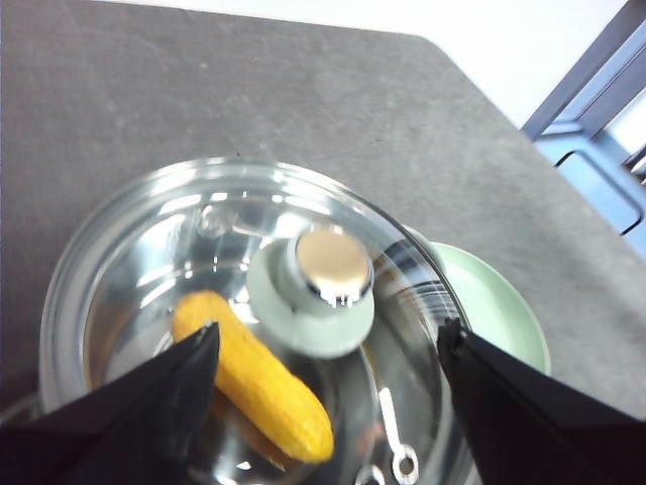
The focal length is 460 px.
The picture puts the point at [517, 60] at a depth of 1200 mm.
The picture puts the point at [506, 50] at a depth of 1143 mm.
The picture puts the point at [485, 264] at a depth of 540 mm.
